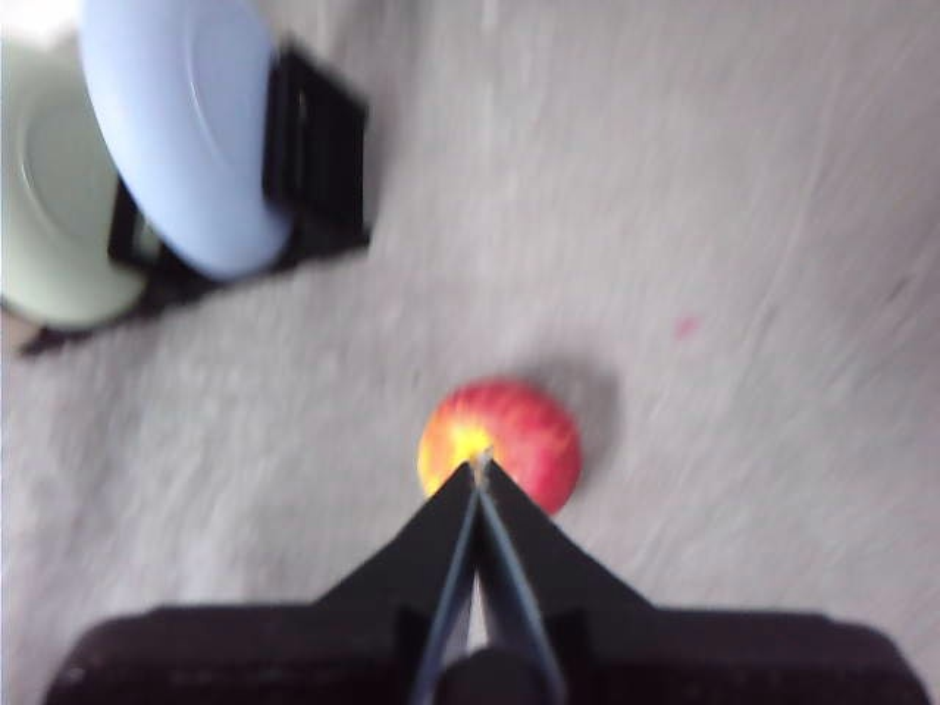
**Question:** After the wrist spins the camera 180 degrees about its viewing axis, where does the blue plate at (184, 132) appear, left or right?
(A) right
(B) left
**Answer:** (A) right

**Question:** Which image half, right or left, should the arm drop a lid in so it shares a side with the part of the rack at (316, 147)?
(A) left
(B) right
**Answer:** (A) left

